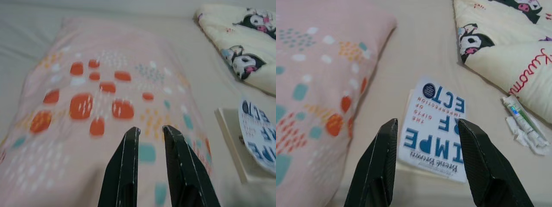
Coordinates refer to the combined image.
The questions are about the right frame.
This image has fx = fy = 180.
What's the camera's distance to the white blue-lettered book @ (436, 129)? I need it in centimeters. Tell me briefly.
Relative to the camera, the white blue-lettered book @ (436, 129) sits at a depth of 38.0 centimeters.
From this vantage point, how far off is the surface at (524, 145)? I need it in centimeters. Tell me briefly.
From the lens, the surface at (524, 145) is about 40.9 centimeters away.
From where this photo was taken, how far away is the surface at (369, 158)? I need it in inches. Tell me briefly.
Along the camera's viewing axis, the surface at (369, 158) is 2.9 inches out.
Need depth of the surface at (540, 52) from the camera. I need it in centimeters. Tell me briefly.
The surface at (540, 52) sits 45.0 centimeters from the camera.
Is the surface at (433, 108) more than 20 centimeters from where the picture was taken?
yes
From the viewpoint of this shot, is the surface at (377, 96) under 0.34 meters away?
no
